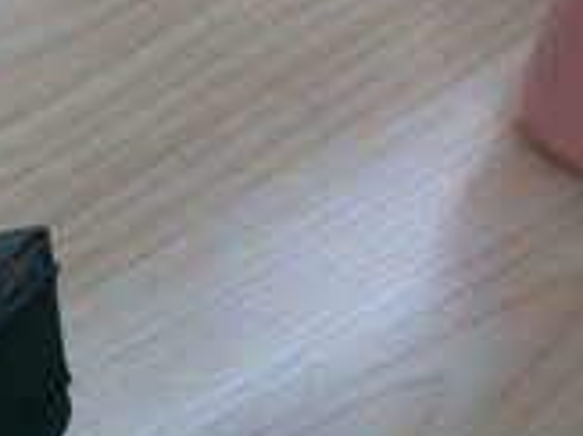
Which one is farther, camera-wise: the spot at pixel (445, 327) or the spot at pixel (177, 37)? It's the spot at pixel (177, 37).
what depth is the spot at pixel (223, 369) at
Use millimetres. Looks like 144 mm.
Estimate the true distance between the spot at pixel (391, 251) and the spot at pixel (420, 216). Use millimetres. Around 11 mm, point to point.
